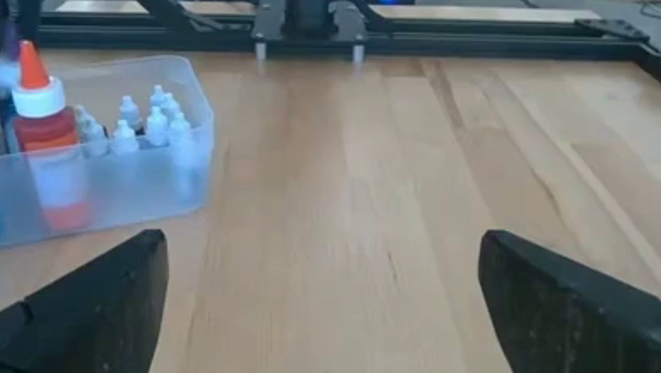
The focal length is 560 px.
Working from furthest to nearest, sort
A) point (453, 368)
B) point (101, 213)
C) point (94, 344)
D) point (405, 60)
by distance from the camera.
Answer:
point (405, 60)
point (101, 213)
point (453, 368)
point (94, 344)

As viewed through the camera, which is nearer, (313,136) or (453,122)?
(313,136)

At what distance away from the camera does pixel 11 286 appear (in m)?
0.302

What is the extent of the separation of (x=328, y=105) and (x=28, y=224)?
0.280 meters

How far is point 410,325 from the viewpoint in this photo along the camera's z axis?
30.1 centimetres

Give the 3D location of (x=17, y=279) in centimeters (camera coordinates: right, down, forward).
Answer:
(-18.1, 5.4, 30.6)

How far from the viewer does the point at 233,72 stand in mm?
561

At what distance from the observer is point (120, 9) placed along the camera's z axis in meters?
0.684

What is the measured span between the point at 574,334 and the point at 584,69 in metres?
0.602

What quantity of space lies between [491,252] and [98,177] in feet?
0.897

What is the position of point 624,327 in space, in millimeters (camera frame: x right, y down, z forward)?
(36, 17, 72)

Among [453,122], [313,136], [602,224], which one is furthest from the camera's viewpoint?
[453,122]

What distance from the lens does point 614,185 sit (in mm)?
425

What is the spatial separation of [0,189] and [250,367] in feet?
0.580

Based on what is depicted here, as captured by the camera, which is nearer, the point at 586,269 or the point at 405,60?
the point at 586,269

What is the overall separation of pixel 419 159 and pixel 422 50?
0.746ft

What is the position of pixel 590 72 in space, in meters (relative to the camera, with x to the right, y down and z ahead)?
(0.274, -0.121, 0.606)

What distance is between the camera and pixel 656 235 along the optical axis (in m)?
0.379

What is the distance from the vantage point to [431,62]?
0.610m

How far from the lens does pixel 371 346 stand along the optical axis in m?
0.287

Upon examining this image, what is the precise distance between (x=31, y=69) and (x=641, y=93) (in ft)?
1.789

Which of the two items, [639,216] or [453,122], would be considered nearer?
[639,216]

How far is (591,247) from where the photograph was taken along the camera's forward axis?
1.198 feet
